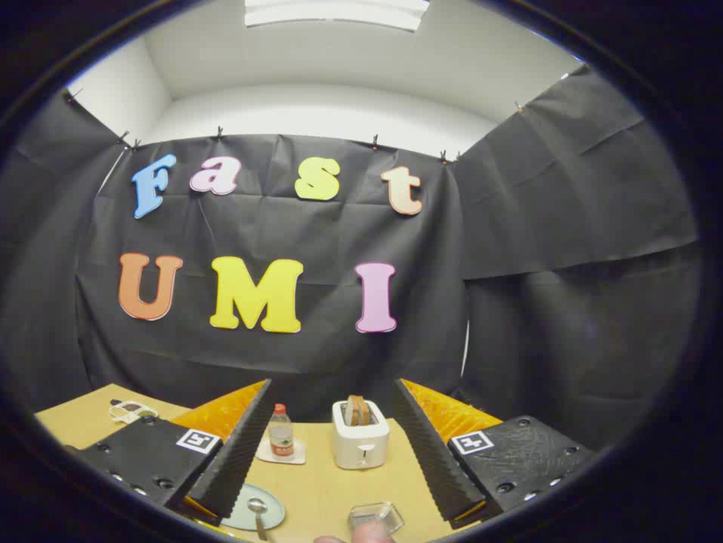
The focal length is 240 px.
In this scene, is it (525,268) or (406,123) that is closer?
(525,268)

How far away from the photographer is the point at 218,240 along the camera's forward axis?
813mm

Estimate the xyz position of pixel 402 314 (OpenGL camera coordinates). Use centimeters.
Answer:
(16.4, -19.4, -93.6)

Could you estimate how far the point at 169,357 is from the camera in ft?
2.15

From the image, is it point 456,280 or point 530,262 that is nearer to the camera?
point 530,262

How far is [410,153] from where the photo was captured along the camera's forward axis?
106.2 centimetres

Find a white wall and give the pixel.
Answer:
(317, 113)

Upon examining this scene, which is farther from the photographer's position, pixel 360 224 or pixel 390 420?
pixel 360 224

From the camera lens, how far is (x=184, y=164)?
2.666 ft

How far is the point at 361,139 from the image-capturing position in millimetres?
1032

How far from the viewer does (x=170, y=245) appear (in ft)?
2.46

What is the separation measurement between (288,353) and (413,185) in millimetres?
973

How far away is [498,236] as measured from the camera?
797 millimetres

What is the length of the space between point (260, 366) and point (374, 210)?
835 mm

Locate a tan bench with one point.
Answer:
[324,483]

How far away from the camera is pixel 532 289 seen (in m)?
0.64

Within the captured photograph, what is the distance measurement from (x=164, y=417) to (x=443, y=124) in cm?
212.0

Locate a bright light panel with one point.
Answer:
[336, 12]

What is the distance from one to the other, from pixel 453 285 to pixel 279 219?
2.518 ft

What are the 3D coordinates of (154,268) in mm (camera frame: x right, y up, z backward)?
(-829, 18, -710)
